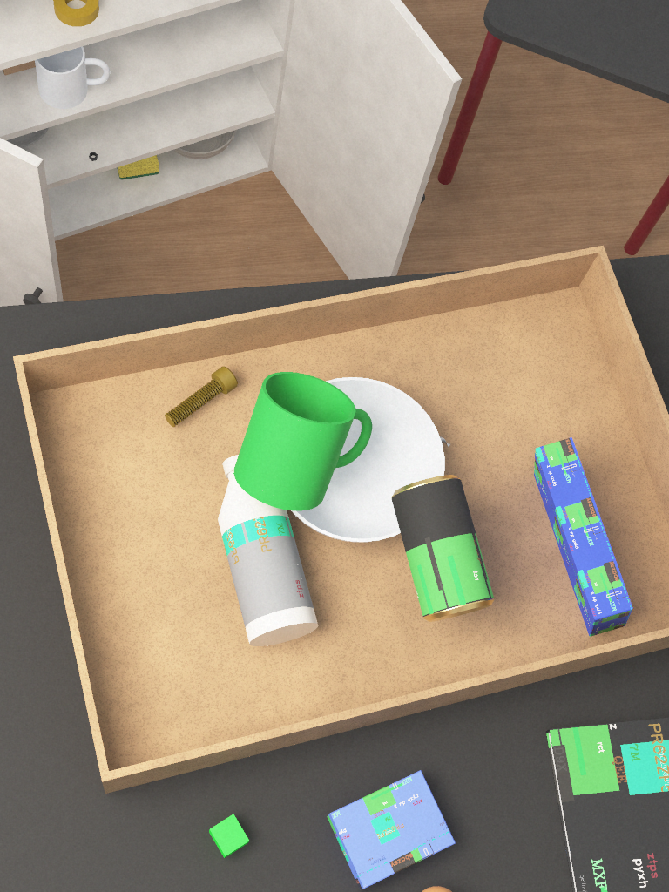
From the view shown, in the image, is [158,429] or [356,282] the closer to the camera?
[158,429]

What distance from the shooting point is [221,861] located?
1172 mm

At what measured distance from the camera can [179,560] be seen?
1.266 metres

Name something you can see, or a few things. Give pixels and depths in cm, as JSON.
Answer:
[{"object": "bolt", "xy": [204, 395], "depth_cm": 131.0}, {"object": "mug", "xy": [296, 445], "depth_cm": 115.8}]

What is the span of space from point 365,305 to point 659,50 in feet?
3.545

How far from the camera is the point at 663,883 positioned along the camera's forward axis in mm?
1198

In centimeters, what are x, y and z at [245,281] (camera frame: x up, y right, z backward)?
(29.8, -16.2, -242.7)

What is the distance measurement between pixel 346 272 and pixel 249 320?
117.6cm

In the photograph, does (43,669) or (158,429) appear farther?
(158,429)

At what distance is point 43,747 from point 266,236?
144.2 cm

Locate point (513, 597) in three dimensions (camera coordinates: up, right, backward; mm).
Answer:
(-146, 173, -1292)

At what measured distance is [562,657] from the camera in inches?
47.27

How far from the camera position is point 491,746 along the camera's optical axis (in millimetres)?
1239

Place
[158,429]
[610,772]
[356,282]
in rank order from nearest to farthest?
1. [610,772]
2. [158,429]
3. [356,282]

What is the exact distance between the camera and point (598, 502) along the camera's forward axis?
1.341 m

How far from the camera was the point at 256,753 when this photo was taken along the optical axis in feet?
3.941

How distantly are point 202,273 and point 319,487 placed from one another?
4.252ft

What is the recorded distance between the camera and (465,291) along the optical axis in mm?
1365
